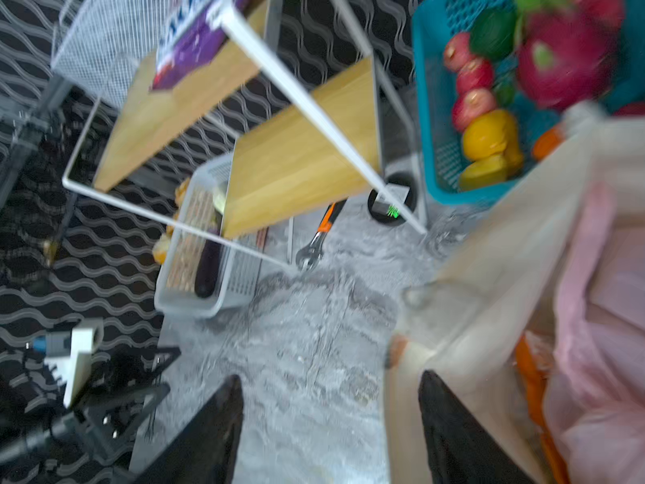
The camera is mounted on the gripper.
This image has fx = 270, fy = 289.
The real-world distance between the wooden shelf rack at (295, 160) and the orange packet at (535, 390) is approximately 35.4 centimetres.
Measured from the camera, the orange packet at (535, 390) is 19.9 centimetres away.
The Euclidean distance from the purple packet at (194, 55) to the wrench at (315, 247) measures 36.0 centimetres.
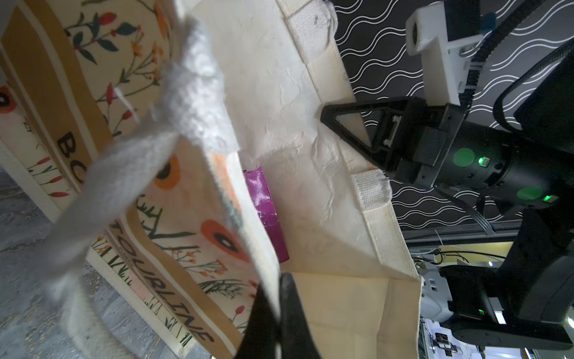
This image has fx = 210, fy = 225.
The real-world distance between the spot at (352, 28) and the spot at (395, 166) is approximately 36.8 centimetres.
Measured from the camera, the spot at (167, 332) is 29.5 centimetres away.
The Euclidean distance from the spot at (463, 225) to the spot at (167, 332) measures 72.0 centimetres.
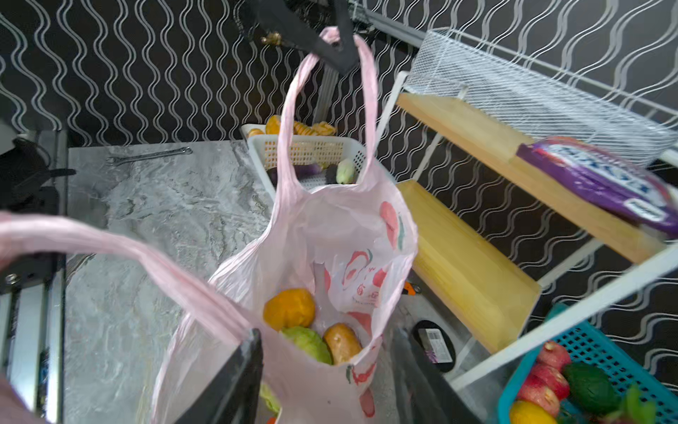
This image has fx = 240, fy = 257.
The real-world distance between the spot at (481, 183) and the spot at (294, 176) is approximately 53.9 centimetres.
Measured from the camera, the spot at (480, 211) is 58.3 centimetres away.
The Euclidean distance from the spot at (249, 207) to the spot at (480, 211) measures 56.2 centimetres.
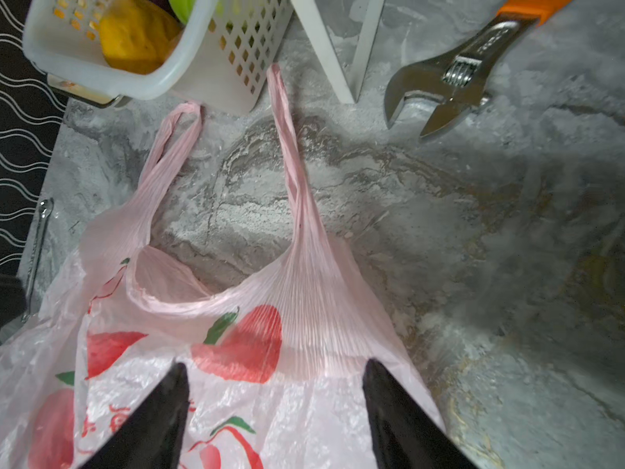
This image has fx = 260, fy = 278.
The real-world distance between the spot at (321, 204) and the adjustable wrench at (447, 77) is approximately 11.0 centimetres.
Measured from the camera, the adjustable wrench at (447, 77) is 17.6 centimetres away.
The Euclidean distance from the spot at (406, 387) to the spot at (263, 283) measures 8.9 centimetres.
